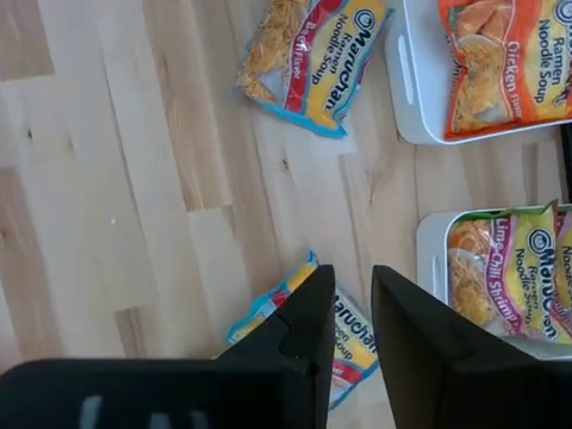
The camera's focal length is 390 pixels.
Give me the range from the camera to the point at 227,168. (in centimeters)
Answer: Estimated at 38.0 cm.
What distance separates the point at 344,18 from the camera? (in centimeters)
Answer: 33.9 cm, roughly.
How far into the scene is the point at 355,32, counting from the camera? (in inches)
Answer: Depth: 13.4 in.
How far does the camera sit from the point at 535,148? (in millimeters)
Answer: About 397 mm from the camera.
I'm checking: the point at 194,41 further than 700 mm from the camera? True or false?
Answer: False.
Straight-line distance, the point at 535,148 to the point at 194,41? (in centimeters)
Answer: Around 36.9 cm, point to point.
